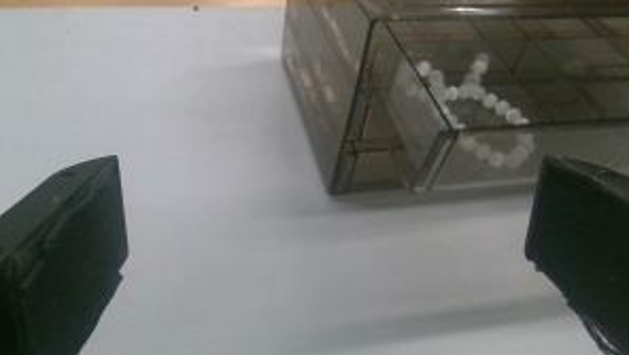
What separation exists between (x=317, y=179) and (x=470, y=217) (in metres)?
0.09

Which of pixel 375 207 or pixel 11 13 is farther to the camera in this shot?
pixel 11 13

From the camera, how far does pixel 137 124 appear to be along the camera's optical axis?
0.27 metres

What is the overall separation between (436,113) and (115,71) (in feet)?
0.76

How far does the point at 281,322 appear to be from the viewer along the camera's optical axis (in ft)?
0.65

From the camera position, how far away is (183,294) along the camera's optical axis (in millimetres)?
200

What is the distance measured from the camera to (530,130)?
15.0 cm

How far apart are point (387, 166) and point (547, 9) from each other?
0.10 meters

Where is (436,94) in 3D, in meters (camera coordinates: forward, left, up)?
(0.157, -0.040, 0.028)

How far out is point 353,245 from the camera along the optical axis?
9.10 inches

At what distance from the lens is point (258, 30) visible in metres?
0.35

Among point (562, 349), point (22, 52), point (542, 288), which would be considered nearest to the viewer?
point (562, 349)

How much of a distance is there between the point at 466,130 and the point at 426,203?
118 mm

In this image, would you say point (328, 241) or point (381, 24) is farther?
point (328, 241)

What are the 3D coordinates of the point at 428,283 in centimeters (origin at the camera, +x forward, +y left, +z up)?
(22.3, -5.3, -5.0)

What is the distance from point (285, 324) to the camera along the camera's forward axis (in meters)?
0.20

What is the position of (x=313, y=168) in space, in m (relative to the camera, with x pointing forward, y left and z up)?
(0.262, 0.001, 0.005)

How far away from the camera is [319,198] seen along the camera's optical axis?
0.815 feet

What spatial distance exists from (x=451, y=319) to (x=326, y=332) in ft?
0.19

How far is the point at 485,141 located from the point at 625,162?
7.3cm

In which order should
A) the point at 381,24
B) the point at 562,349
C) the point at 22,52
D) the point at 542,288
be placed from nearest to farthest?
the point at 381,24 → the point at 562,349 → the point at 542,288 → the point at 22,52

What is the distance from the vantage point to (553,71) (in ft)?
0.76

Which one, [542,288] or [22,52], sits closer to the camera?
[542,288]
